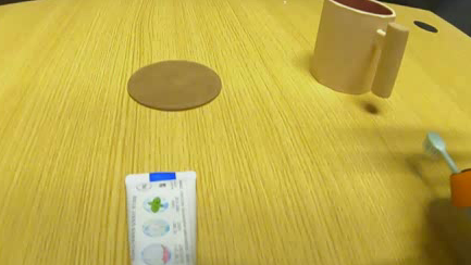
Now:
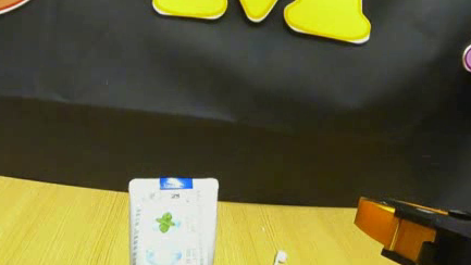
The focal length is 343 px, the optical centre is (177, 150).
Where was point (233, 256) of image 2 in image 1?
[263, 15]
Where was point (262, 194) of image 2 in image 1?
out of view
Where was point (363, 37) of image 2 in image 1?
out of view
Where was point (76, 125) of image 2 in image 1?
out of view
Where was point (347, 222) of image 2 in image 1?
hidden
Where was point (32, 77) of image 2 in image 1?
out of view
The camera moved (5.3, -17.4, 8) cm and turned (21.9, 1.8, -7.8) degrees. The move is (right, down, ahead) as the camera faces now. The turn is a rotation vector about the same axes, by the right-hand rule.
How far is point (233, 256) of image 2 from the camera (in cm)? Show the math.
In image 1: (263, 15)
Lens distortion: too large to triangulate
Depth by eye ≈ 41.6 cm
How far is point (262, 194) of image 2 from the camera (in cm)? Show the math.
In image 1: out of view, so can't triangulate
Depth by eye ≈ 54.1 cm
